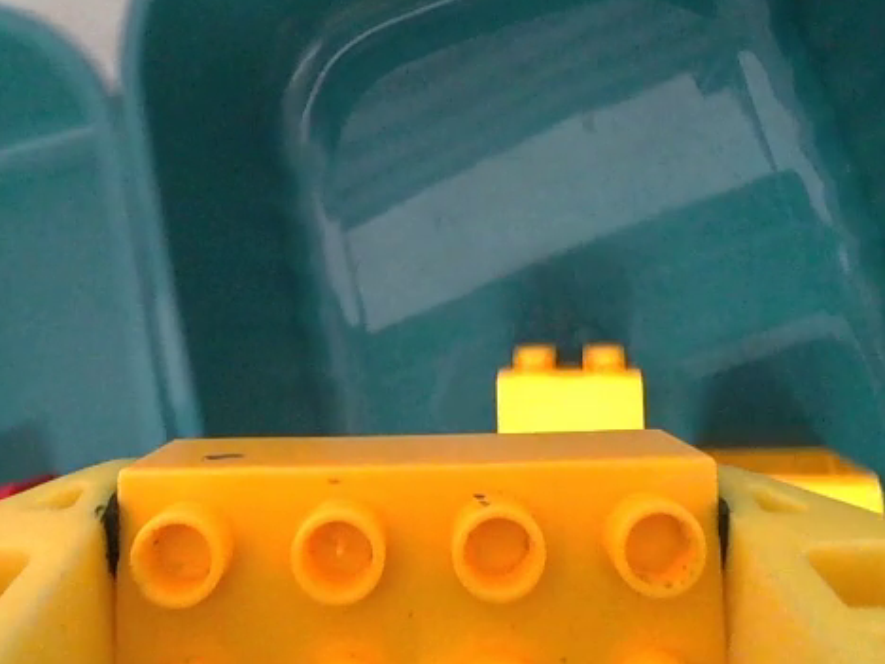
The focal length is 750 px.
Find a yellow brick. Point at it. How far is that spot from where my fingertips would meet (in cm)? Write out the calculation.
Where the fingertips would meet: pixel (421, 506), depth ≈ 9.3 cm
Yellow brick: pixel (481, 553), depth ≈ 7.7 cm
Ahead = object depth - fingertip depth = 7.7 - 9.3 = -1.6 cm
Right of the fingertips ≈ 0.6 cm
Down from the fingertips ≈ -0.1 cm
Total distance = sqrt(ahead^2 + right^2 + down^2) = sqrt((-1.6)^2 + 0.6^2 + (-0.1)^2) = 1.7 cm
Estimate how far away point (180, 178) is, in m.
0.169
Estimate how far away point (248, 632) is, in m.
0.077
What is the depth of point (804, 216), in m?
0.187
